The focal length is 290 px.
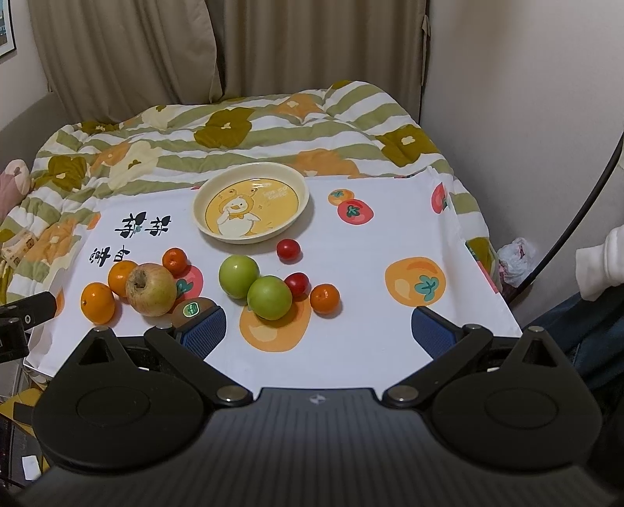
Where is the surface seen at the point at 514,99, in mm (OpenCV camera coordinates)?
(623, -444, 674)

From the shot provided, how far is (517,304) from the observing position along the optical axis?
0.785 meters

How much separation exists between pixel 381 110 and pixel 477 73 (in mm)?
426

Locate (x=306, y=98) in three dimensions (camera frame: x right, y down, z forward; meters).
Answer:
(-0.042, -0.652, 1.220)

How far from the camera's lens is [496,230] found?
2.975ft

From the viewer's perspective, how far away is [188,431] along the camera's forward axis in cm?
4.2

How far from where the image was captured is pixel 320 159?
34.75 inches

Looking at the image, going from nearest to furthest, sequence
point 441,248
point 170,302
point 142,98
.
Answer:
point 170,302
point 441,248
point 142,98

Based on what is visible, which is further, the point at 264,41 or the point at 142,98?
the point at 142,98

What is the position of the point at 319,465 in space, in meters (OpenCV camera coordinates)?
(0.001, 0.037, 0.037)

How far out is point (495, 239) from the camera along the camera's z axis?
0.916 meters

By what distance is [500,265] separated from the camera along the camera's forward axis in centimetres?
74.5

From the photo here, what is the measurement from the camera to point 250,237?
15.60 inches

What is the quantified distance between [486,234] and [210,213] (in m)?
0.635

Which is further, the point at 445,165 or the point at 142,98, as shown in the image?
the point at 142,98

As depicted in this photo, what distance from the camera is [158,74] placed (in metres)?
1.161

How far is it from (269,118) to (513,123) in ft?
2.789

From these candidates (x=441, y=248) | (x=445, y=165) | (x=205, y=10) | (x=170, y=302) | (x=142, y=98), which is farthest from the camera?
(x=142, y=98)

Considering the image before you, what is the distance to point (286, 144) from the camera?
93.3 centimetres

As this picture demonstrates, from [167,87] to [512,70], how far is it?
1.541 m

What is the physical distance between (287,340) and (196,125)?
44.78 inches

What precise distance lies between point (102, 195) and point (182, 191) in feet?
2.017

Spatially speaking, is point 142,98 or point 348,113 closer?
point 348,113
